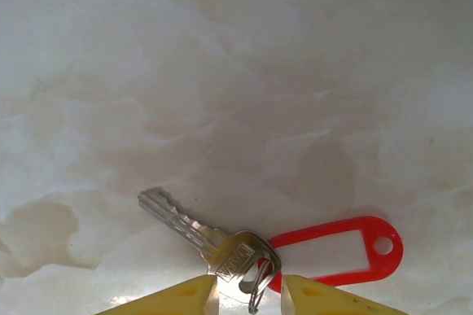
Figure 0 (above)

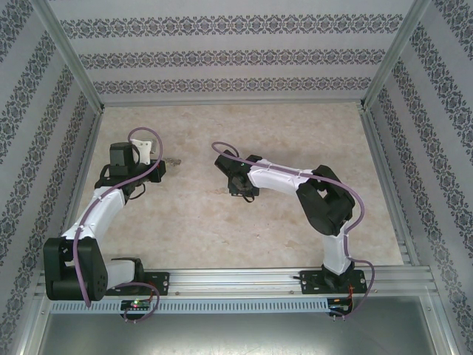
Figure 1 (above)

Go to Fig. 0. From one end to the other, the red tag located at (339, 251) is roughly 4 centimeters.
